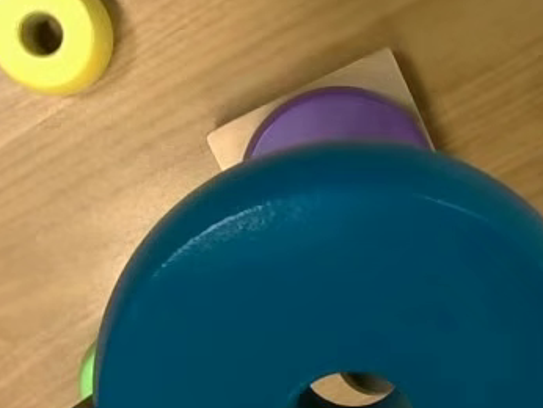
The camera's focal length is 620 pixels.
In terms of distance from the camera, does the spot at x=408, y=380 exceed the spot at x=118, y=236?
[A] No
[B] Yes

[A] No

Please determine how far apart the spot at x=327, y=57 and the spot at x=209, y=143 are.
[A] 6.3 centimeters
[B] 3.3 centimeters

[A] 6.3 centimeters

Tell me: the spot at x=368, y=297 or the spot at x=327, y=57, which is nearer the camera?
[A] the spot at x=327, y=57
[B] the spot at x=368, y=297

[B] the spot at x=368, y=297

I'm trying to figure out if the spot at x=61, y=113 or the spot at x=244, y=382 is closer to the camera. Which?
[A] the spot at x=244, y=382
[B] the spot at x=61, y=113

[A] the spot at x=244, y=382

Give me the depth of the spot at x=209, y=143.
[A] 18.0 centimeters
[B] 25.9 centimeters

[B] 25.9 centimeters

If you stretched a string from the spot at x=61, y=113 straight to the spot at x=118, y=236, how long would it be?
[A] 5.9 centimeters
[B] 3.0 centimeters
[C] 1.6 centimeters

[A] 5.9 centimeters

